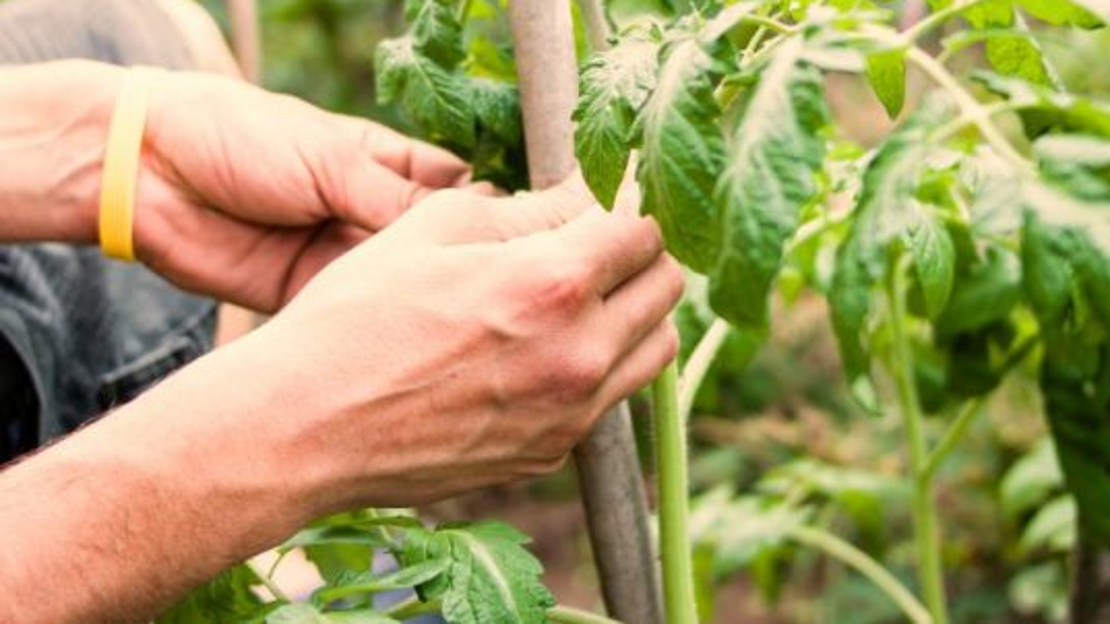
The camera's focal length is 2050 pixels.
Of point (x=294, y=410) and the yellow rubber wristband, the one with the larger depth is the yellow rubber wristband.
The distance from point (x=294, y=410) to the yellow rubber wristband at (x=125, y=164) is 198 millimetres.
Point (x=288, y=387) lies at roughly 491 millimetres from the camera.
Taking depth into account, point (x=288, y=387) and point (x=488, y=329) are 50 millimetres apart.
Measured from the camera, point (x=488, y=329) is 498 millimetres away.
